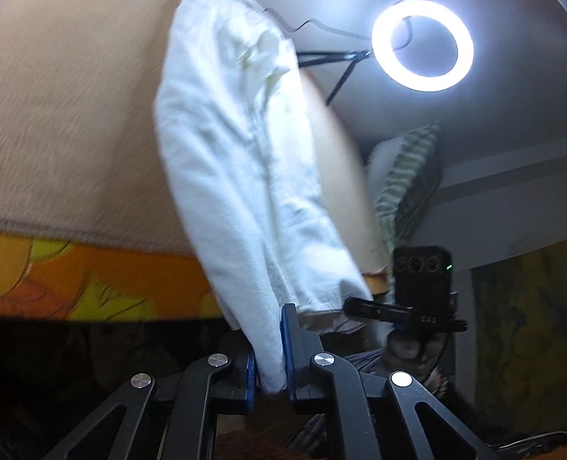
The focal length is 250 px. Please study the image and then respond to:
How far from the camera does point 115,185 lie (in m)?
0.110

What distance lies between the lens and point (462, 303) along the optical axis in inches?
50.39

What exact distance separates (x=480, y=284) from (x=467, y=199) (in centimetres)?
55.4

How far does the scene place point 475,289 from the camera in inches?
48.86

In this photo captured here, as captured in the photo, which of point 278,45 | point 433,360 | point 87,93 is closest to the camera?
point 87,93

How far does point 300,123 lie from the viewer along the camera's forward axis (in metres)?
0.300

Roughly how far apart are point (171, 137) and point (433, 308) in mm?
253

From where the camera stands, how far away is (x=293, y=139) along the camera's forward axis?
10.57 inches

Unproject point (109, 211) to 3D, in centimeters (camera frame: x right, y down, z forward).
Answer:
(-8.8, -1.1, 10.5)

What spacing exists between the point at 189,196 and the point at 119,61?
0.127m

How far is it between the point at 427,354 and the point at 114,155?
0.988 feet

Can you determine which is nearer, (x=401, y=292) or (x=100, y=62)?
(x=100, y=62)

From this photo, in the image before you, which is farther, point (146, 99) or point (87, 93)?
point (146, 99)

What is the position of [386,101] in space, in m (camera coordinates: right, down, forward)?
(0.356, -0.447, 0.727)

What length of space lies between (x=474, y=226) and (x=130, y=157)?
1.694 metres

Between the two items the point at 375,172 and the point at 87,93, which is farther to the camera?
the point at 375,172

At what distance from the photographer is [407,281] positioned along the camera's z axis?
0.750 ft

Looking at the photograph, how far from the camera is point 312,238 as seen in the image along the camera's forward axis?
19.9 centimetres

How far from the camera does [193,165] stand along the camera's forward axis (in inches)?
4.25

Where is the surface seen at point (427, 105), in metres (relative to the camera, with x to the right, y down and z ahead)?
(0.535, -0.467, 0.726)

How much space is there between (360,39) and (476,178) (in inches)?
40.61

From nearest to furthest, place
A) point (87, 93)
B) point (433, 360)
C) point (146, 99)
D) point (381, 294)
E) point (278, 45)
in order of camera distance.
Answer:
point (87, 93) → point (146, 99) → point (433, 360) → point (278, 45) → point (381, 294)

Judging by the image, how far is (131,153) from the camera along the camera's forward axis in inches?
4.79
